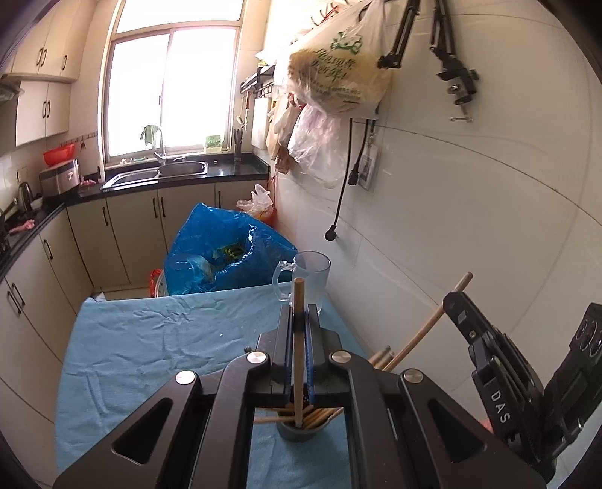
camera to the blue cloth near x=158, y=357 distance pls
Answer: Approx. 38.1 centimetres
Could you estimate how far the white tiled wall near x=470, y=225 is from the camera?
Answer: Approx. 32.0 centimetres
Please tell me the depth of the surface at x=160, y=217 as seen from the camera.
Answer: Approx. 125.7 centimetres
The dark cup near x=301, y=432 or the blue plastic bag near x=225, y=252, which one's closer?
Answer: The dark cup
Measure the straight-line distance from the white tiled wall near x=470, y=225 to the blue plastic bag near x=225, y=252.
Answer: Approx. 78.0 centimetres
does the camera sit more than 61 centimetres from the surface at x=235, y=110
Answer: Yep
